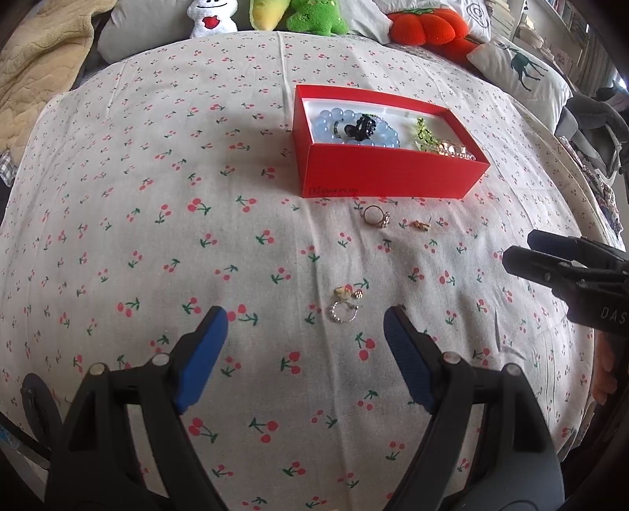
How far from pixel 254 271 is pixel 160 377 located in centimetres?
9.6

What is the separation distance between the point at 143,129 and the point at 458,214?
357 millimetres

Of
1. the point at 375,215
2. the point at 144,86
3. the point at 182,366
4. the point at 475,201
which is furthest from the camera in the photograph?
the point at 144,86

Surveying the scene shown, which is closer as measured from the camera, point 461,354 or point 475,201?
point 461,354

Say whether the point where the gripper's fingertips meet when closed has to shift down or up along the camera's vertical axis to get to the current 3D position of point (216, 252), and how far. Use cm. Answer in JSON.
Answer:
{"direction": "up", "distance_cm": 3.1}

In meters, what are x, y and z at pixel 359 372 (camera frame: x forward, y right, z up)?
(0.126, 0.033, -0.073)

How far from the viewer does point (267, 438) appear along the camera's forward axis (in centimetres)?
10.0

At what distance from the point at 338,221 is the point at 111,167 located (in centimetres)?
23.9

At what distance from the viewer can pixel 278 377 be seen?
12.1cm

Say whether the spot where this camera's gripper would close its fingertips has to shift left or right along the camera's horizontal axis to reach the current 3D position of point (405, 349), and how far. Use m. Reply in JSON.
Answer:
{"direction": "right", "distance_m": 0.041}

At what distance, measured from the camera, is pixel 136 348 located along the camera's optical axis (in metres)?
0.12

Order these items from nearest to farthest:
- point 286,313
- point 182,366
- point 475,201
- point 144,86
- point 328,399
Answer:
point 182,366 → point 328,399 → point 286,313 → point 475,201 → point 144,86

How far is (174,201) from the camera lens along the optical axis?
0.17 m

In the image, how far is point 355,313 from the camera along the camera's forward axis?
147mm

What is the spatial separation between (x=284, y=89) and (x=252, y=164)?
0.496ft

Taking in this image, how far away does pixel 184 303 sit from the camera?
0.14 meters

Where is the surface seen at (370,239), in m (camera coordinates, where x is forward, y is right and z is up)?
(0.179, 0.050, 0.006)

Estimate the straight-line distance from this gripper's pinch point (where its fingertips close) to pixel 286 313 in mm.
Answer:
16

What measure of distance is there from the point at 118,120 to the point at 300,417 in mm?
393

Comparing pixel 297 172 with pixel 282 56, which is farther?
pixel 282 56

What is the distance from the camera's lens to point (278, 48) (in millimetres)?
303

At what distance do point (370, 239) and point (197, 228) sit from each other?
12.8cm

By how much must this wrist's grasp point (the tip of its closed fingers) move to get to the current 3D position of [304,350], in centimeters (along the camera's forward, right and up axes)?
(0.1, 0.1, -2.4)

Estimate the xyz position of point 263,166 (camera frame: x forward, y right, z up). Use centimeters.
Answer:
(19.8, -3.5, 7.0)

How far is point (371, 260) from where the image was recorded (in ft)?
0.56

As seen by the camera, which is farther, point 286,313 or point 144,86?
point 144,86

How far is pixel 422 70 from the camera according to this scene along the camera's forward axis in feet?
1.15
